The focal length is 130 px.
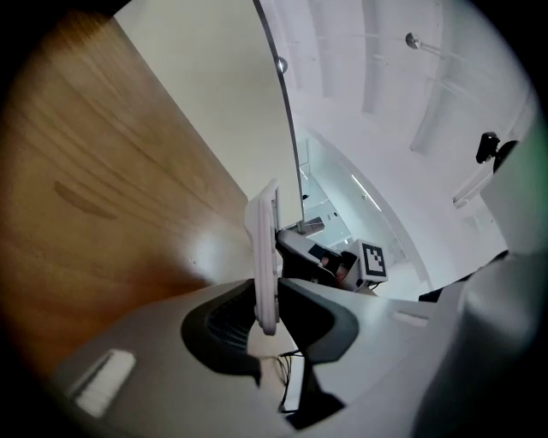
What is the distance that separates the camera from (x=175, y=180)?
15.5 cm

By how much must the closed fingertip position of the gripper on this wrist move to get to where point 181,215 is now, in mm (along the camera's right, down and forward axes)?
(-124, -56, 37)

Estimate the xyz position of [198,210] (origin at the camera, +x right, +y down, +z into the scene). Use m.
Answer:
(-0.115, -0.010, 0.188)

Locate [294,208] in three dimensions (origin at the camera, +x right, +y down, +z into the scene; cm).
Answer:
(15.0, -5.6, 81.1)

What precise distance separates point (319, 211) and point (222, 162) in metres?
3.627

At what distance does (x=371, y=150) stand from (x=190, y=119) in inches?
99.80

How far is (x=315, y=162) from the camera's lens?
3726mm

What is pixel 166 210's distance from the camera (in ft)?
0.409

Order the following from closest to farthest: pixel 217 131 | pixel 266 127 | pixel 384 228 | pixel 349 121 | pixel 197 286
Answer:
pixel 197 286
pixel 217 131
pixel 266 127
pixel 349 121
pixel 384 228

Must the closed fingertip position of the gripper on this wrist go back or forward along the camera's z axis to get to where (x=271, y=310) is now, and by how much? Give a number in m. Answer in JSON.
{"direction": "back", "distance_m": 0.029}

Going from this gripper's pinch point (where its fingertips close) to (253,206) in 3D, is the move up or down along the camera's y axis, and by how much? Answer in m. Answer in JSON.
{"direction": "up", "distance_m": 0.062}

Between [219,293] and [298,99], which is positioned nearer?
[219,293]

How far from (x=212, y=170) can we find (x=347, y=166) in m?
2.276

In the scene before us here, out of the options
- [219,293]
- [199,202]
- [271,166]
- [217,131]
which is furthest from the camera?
[271,166]

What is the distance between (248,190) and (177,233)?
0.433 m

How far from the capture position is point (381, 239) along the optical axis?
2512 millimetres

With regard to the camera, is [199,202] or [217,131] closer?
[199,202]

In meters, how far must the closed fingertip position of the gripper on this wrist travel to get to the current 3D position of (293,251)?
0.083

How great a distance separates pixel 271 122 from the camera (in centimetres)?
33.4

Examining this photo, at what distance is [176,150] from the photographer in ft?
0.577

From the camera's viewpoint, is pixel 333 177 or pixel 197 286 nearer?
pixel 197 286

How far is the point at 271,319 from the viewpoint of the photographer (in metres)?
0.079

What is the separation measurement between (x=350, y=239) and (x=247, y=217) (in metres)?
3.729

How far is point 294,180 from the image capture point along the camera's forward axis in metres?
0.592

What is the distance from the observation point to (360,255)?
0.168 m

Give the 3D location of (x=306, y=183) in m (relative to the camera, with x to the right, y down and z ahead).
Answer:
(1.182, -1.120, 4.126)

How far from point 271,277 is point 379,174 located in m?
2.222
